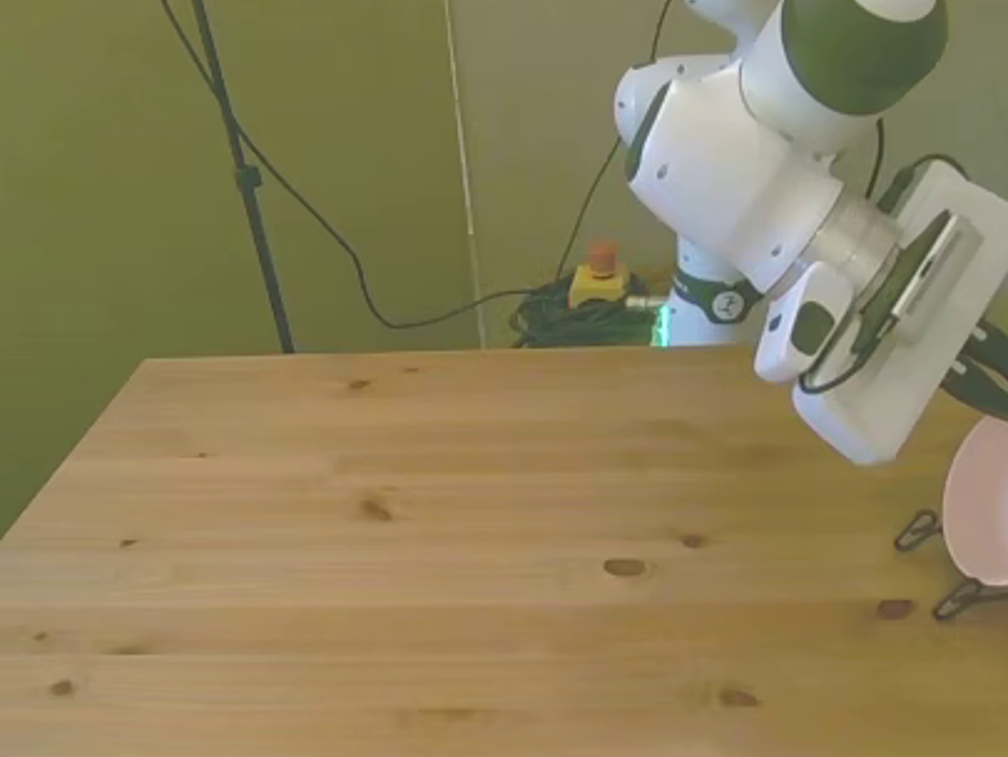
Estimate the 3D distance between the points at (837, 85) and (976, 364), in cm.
20.4
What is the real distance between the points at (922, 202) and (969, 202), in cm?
3.2
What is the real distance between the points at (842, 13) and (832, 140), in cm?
9.0
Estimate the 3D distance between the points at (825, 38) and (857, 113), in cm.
5.5
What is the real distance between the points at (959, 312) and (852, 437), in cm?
11.1
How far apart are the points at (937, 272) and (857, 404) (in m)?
0.104
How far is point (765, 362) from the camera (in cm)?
65.0
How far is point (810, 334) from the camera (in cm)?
61.2
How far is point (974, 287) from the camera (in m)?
0.641
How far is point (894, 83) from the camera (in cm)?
57.2
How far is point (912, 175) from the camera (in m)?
0.658
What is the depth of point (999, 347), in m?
0.646
